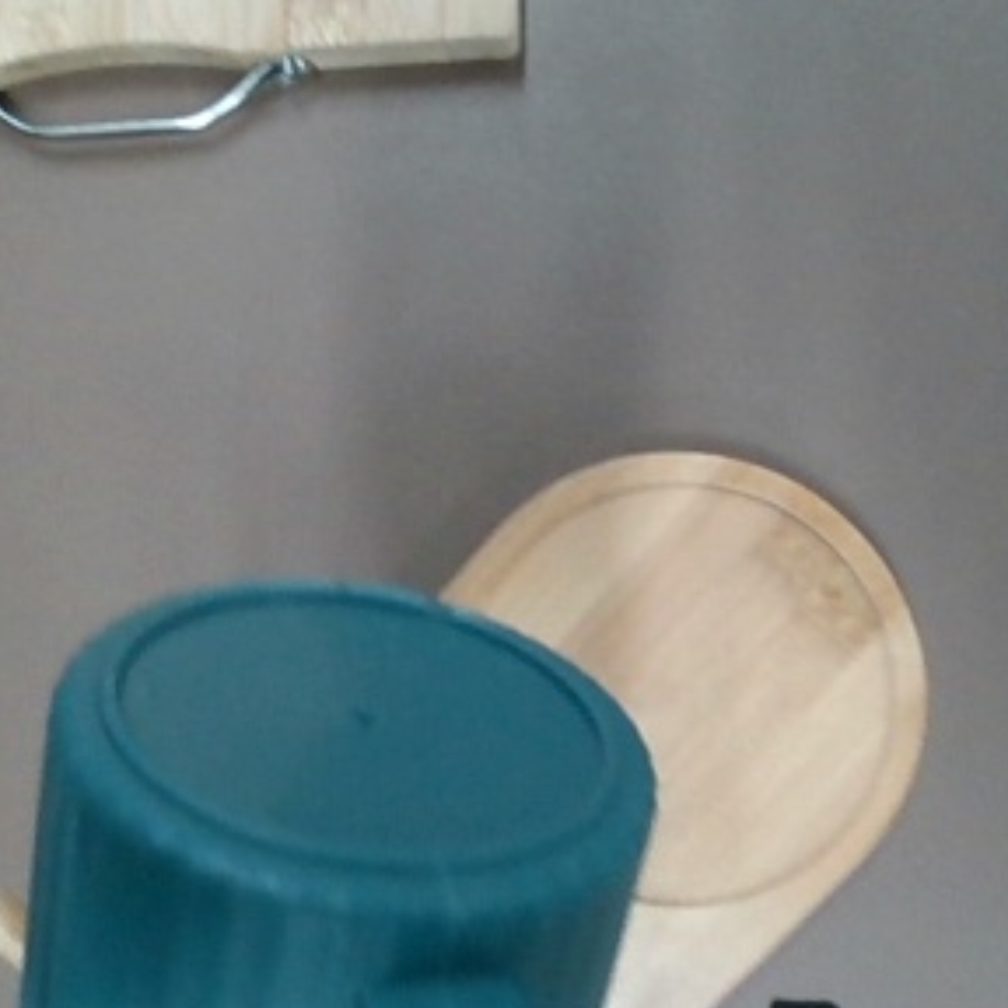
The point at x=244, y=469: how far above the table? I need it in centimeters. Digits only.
0.0
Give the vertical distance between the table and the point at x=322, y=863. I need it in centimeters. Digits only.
26.2
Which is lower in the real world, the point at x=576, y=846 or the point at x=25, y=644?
point at x=25, y=644
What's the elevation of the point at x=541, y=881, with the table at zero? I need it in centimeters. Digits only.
25.3
